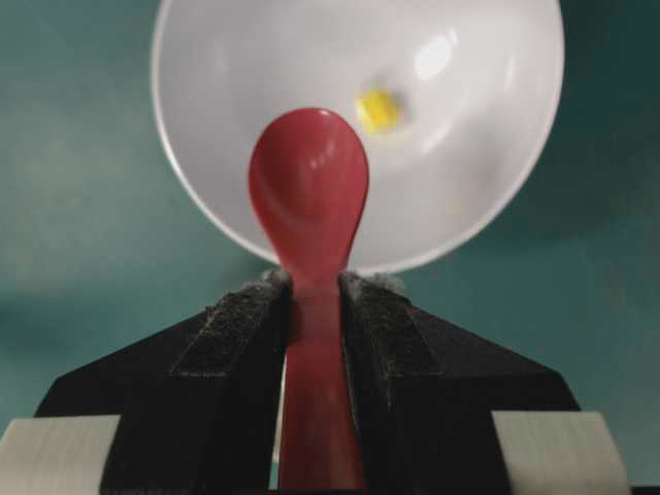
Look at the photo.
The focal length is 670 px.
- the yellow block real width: 17 mm
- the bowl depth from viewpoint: 238 mm
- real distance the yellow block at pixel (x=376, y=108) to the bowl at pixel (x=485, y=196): 72 mm
